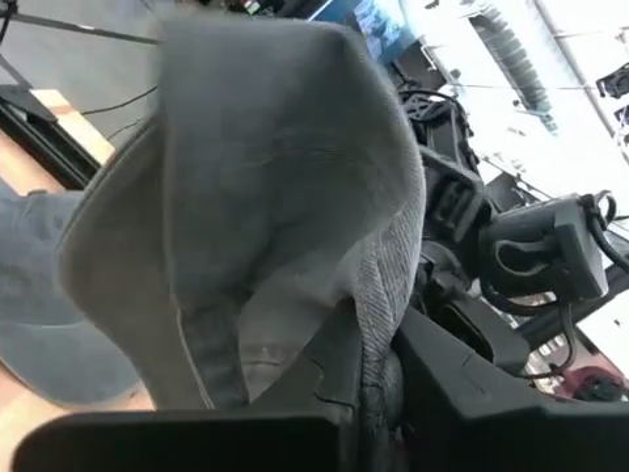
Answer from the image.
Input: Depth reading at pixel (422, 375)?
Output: ~7.1 centimetres
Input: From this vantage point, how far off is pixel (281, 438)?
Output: ~3.5 centimetres
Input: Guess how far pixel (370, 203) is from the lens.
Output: ~11.2 centimetres
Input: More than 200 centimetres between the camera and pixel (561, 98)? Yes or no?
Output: yes
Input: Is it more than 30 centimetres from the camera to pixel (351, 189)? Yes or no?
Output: no
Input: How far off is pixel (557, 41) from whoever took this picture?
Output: ~390.1 centimetres
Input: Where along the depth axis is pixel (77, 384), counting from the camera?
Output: ~37.0 centimetres
